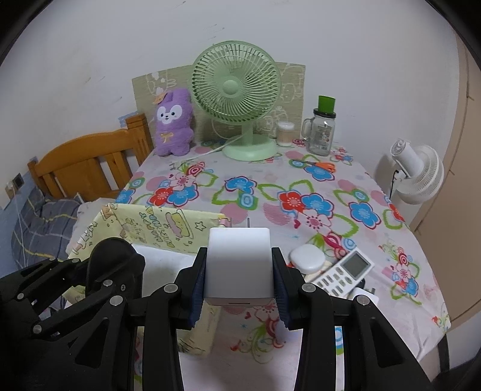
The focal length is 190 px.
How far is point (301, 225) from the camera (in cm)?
32.0
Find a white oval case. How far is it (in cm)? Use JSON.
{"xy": [307, 257], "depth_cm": 24.5}
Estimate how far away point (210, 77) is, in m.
0.340
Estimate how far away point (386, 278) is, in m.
0.215
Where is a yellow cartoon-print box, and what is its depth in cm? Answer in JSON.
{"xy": [156, 230], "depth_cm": 24.7}
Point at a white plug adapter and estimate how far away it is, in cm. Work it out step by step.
Position in the image: (240, 266)
Opposite edges: (205, 266), (272, 266)
Span in pixels = 272 - 205 = 67 px
True span ≈ 3.8 cm
Depth = focal length · true span / span in pixels = 190 · 3.8 / 67 = 10.8 cm
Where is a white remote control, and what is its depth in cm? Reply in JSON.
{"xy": [343, 272], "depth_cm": 21.0}
